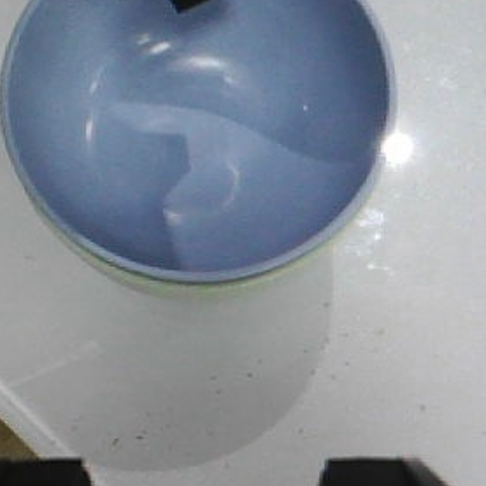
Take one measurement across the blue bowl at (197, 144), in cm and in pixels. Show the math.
Actual size ≈ 13.3 cm
Edge pixels: (17, 164), (384, 53)
Size in the image = sqrt((384 - 17)^2 + (164 - 53)^2) = 383 px
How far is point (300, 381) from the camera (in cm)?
33.2
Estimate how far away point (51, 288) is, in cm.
35.0
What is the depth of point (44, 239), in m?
0.358
